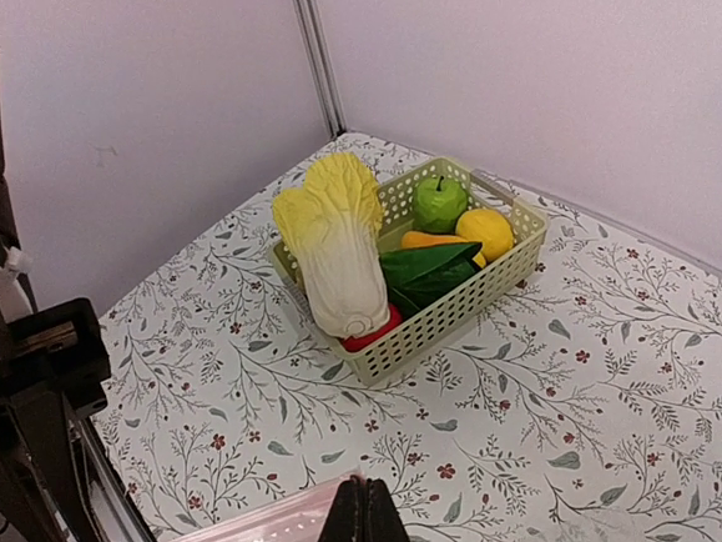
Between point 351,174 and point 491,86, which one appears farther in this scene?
point 491,86

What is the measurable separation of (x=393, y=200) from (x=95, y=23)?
0.526 m

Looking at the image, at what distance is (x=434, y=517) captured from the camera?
35.0cm

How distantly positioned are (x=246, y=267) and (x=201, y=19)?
42.9 centimetres

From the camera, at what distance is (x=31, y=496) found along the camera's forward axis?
0.105m

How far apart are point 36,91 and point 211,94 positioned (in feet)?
1.006

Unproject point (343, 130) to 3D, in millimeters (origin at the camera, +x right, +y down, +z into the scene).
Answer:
(-38, -313, 914)

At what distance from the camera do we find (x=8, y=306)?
0.129 meters

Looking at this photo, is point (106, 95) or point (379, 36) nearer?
point (106, 95)

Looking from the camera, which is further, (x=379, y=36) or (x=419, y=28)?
(x=379, y=36)

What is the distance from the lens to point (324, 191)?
44.6cm

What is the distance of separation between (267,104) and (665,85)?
2.217ft

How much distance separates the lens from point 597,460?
13.76 inches

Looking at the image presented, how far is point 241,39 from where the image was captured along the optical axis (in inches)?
26.25

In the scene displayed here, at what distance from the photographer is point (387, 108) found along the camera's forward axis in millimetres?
778

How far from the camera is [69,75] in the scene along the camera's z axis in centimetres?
47.6

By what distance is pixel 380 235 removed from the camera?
612mm

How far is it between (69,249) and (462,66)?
27.34 inches

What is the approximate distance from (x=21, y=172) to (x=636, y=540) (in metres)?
0.879

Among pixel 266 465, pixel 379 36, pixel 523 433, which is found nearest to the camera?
pixel 523 433

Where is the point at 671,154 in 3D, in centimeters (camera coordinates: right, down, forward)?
(40.6, -15.4, 44.0)

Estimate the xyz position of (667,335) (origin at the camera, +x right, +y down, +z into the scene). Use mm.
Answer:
(371, 76, 419)

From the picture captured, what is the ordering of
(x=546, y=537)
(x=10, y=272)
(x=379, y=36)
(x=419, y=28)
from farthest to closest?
(x=379, y=36) > (x=419, y=28) > (x=546, y=537) > (x=10, y=272)
